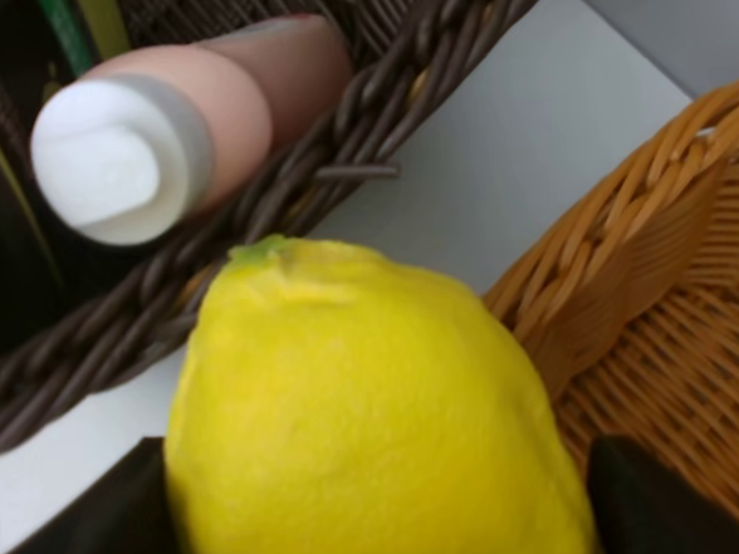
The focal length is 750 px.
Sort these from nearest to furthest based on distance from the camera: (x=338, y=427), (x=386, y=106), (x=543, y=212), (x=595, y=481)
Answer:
(x=338, y=427) → (x=595, y=481) → (x=386, y=106) → (x=543, y=212)

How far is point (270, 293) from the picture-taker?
0.10 meters

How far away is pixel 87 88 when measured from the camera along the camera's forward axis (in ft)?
0.40

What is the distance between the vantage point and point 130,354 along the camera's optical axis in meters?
0.14

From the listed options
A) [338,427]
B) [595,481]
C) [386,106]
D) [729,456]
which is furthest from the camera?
[729,456]

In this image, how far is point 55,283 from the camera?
0.15 m

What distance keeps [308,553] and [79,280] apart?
0.299ft

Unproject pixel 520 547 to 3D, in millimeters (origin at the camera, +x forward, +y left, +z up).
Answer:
(89, -18, -32)

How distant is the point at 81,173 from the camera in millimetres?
123

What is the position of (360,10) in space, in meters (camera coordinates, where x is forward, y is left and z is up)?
(0.234, 0.003, 0.081)

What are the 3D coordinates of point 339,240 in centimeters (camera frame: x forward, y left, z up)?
(23.7, 0.9, 1.1)

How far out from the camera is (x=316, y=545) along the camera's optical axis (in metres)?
0.09

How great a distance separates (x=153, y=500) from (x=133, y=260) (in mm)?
57

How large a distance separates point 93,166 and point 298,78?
5.7 cm

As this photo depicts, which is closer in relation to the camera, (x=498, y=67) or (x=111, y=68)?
(x=111, y=68)

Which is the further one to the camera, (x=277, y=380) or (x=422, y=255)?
(x=422, y=255)

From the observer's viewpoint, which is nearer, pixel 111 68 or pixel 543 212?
pixel 111 68

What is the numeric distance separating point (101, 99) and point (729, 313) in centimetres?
17.6

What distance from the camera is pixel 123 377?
0.14 metres

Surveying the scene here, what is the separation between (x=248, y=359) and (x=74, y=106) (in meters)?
0.06

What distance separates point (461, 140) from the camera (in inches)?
9.48

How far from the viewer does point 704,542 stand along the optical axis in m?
0.09

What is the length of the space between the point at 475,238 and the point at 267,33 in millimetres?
95
